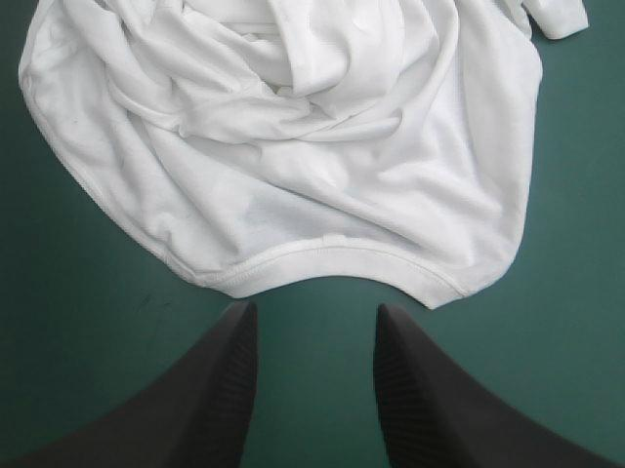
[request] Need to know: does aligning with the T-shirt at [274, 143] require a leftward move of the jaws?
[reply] Yes.
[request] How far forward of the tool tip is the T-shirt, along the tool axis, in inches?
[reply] 8.5 inches.
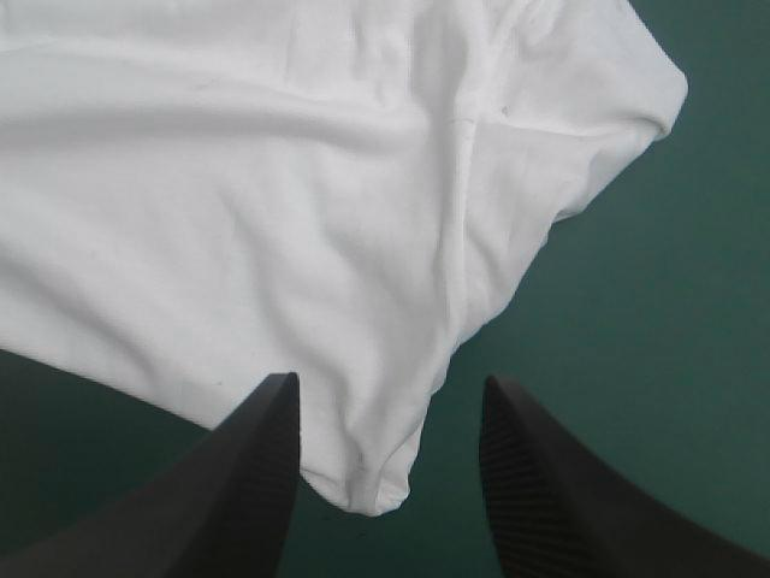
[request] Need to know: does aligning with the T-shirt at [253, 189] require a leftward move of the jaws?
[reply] Yes.
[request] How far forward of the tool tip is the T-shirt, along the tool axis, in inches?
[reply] 7.6 inches.
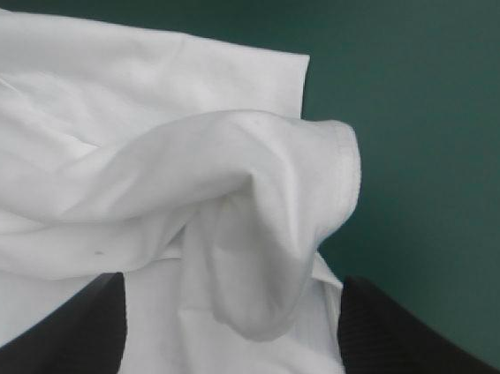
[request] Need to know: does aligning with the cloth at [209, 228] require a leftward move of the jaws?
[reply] Yes.
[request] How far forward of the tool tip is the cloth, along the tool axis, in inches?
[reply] 4.3 inches.
